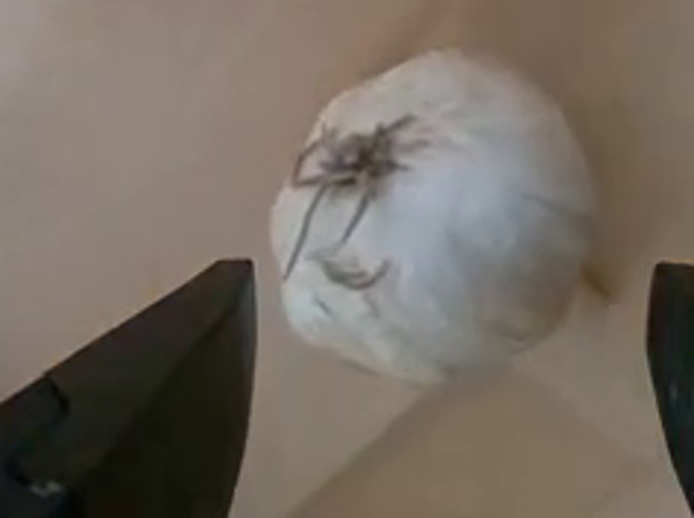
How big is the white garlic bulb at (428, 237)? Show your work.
Physical size ≈ 4.3 cm
Edges: (369, 366), (506, 71)
Size in the image = √((506 - 369)² + (366 - 71)²) = 325 px
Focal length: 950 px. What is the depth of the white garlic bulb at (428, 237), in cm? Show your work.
Depth = focal length · physical size / size in the image = 950 · 4.3 / 325 = 12.6 cm
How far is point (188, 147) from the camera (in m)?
0.159
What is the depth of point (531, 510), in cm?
18.8
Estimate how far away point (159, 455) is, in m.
0.069
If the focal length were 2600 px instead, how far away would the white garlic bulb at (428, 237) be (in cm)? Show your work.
Depth = focal length · physical size / size in the image = 2600 · 4.3 / 325 = 34.4 cm
